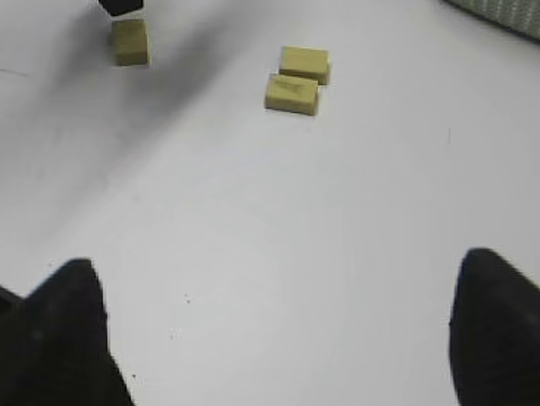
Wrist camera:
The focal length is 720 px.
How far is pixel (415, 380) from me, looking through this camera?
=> 34.9 cm
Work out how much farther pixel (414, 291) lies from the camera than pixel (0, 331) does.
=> 28.2 cm
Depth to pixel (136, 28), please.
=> 46.9 cm
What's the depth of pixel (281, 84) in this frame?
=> 44.4 cm
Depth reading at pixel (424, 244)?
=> 39.2 cm
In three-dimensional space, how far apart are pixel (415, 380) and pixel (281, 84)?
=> 19.4 cm
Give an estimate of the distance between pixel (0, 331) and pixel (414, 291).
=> 30.4 cm
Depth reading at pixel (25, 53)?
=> 47.1 cm
